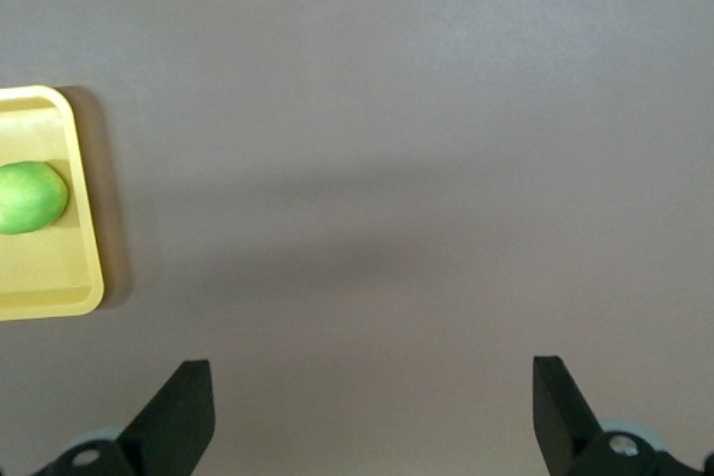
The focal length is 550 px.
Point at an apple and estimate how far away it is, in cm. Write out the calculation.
Position in the image: (20, 196)
Edge pixels: (15, 164), (26, 233)
Span in pixels = sqrt((26 - 15)^2 + (233 - 164)^2) = 70 px
True span: about 7.5 cm
Depth = focal length * true span / span in pixels = 550 * 7.5 / 70 = 58.9 cm
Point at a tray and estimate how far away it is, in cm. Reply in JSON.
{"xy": [40, 299], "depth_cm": 64.2}
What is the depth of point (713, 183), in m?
0.58
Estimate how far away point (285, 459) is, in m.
0.67
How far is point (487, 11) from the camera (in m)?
0.57
